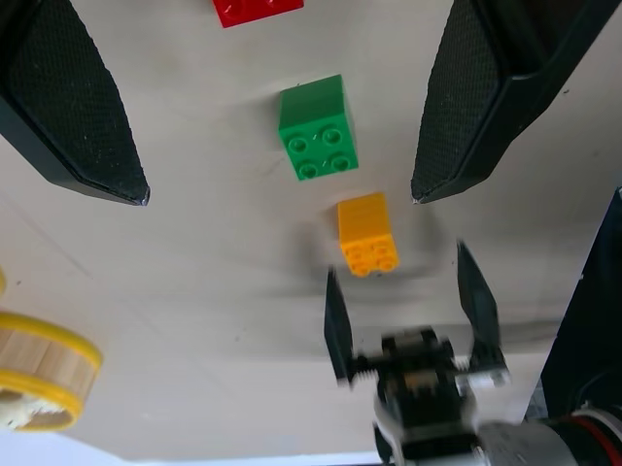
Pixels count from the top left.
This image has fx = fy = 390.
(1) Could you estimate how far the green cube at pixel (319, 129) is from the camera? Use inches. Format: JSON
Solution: {"answer_in": 6.6}
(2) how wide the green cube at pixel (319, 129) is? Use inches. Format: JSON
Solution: {"answer_in": 1.3}
